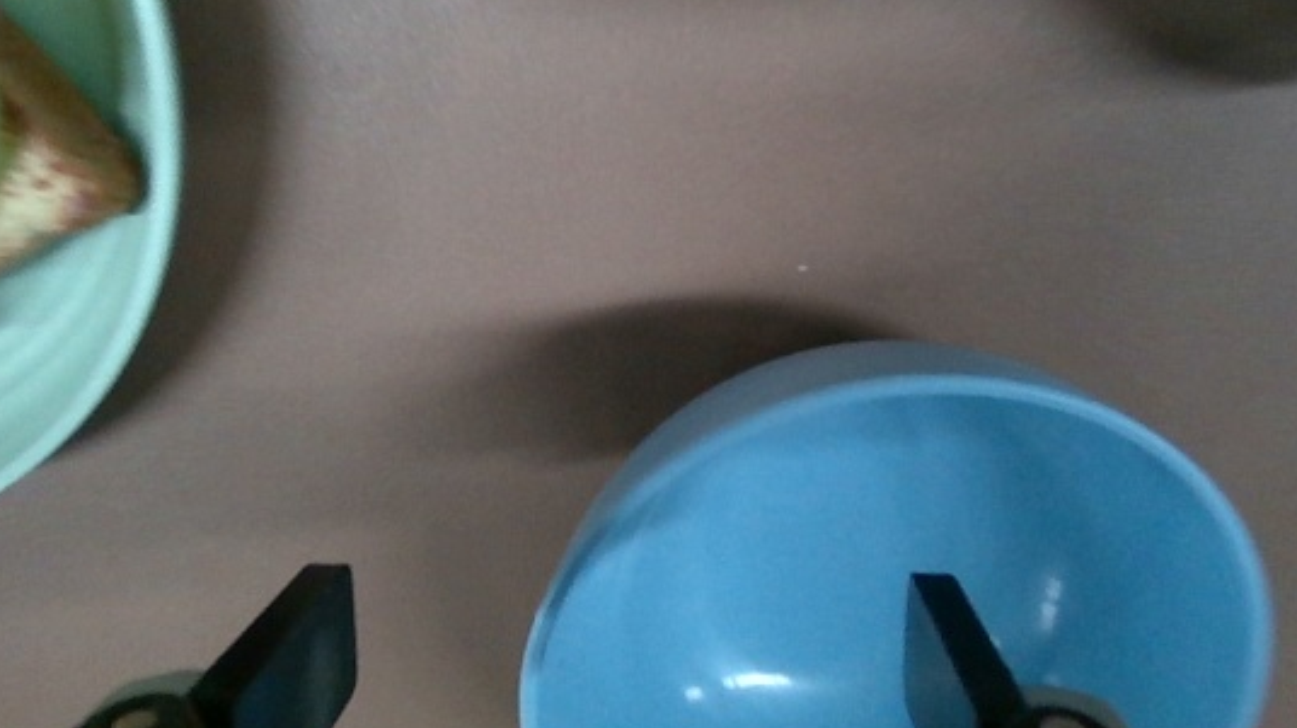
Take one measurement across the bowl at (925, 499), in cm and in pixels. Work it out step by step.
True span ≈ 12.8 cm
Edges: (548, 591), (1271, 591)
Apparent span = 1271 - 548 = 723 px
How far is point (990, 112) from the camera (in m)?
0.189
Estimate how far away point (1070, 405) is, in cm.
14.8
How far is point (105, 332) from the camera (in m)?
0.174
